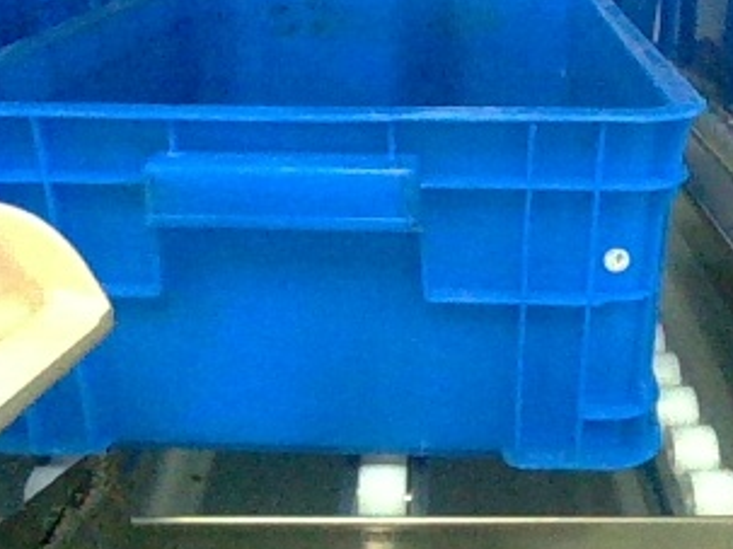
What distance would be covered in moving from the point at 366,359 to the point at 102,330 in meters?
0.144

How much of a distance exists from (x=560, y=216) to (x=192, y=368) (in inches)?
6.67

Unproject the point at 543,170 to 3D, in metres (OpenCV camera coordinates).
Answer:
(0.067, -0.040, 0.365)

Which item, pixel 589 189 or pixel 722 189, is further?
pixel 722 189

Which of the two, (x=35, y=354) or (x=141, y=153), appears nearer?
(x=35, y=354)

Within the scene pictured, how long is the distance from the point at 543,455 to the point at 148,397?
17.4 cm

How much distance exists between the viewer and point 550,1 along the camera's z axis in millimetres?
745

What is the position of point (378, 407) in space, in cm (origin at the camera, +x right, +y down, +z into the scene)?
(0.6, 5.8, 42.3)

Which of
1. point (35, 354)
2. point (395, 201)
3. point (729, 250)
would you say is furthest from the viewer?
point (729, 250)

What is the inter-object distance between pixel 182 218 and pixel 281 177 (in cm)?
4.2

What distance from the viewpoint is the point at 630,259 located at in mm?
381

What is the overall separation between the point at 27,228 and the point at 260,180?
95 millimetres

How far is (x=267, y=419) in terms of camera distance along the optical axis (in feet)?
1.415

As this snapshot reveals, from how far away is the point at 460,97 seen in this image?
784 millimetres

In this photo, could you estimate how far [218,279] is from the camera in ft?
1.311

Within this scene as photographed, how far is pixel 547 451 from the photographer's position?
421mm

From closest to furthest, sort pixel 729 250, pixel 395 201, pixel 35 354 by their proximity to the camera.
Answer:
pixel 35 354, pixel 395 201, pixel 729 250

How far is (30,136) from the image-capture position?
38.0cm

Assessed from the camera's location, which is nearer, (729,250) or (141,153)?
(141,153)

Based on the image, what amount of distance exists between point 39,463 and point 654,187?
29.7cm

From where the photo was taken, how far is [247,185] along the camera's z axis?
1.197 feet

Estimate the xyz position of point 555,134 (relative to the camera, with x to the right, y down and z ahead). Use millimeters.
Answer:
(71, -52, 358)

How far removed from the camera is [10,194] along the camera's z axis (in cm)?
39.2
